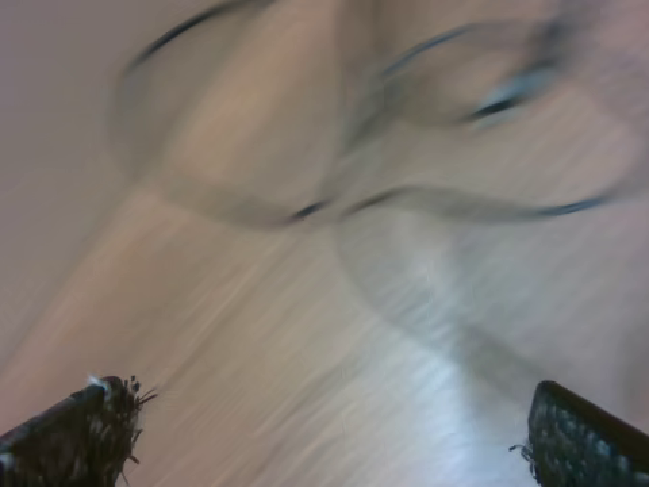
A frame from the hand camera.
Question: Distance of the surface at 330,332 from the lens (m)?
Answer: Around 0.287 metres

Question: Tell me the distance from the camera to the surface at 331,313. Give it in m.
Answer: Around 0.290 metres

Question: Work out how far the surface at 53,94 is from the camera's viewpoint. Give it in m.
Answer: Around 0.315 metres

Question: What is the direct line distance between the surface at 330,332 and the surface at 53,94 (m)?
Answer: Around 0.258 metres

